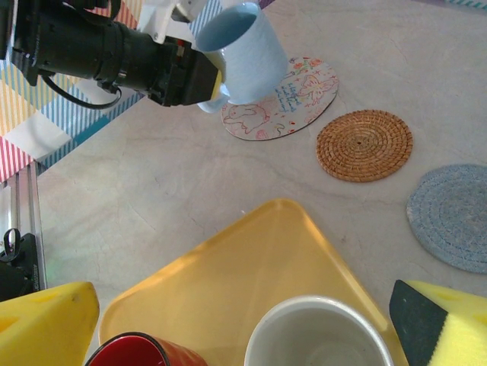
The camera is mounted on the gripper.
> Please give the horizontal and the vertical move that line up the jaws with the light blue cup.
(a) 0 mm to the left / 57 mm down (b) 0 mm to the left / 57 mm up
b
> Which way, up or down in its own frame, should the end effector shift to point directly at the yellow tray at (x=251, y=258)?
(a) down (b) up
a
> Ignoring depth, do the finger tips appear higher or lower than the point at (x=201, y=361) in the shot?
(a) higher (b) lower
a
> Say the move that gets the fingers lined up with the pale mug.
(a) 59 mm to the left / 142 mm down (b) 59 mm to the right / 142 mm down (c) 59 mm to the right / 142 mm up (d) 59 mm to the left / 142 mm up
b
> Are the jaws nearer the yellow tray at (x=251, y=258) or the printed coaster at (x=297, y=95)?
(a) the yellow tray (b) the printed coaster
a
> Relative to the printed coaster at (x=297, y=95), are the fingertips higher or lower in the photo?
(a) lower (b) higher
a
